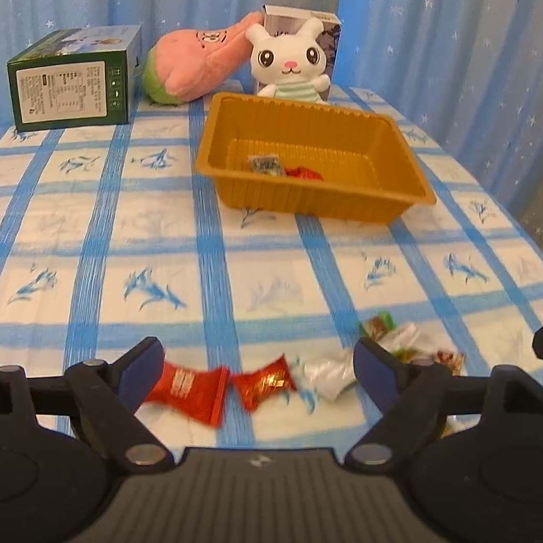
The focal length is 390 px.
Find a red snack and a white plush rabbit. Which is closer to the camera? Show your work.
Red snack: at (262, 383), depth ~ 27.5 cm
White plush rabbit: at (290, 64), depth ~ 55.1 cm
Depths: 27.5 < 55.1
Closer: red snack
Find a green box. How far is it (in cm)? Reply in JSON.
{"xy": [75, 78], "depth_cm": 50.4}
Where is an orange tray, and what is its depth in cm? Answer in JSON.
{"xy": [365, 162], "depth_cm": 55.8}
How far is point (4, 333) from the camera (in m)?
0.283
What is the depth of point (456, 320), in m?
0.357
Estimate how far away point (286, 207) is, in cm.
44.0
